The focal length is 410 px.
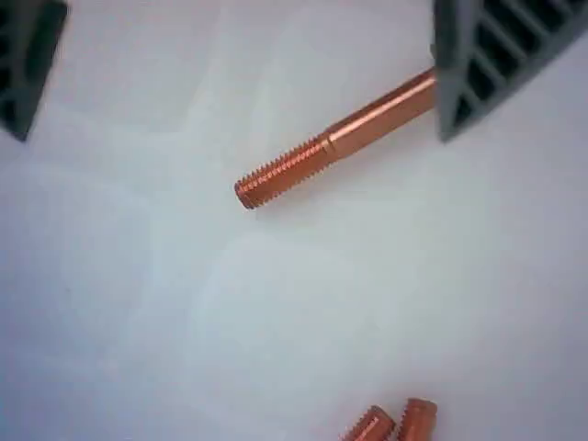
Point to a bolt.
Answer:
(332, 148)

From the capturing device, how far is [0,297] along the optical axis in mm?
159

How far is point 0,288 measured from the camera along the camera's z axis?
159mm
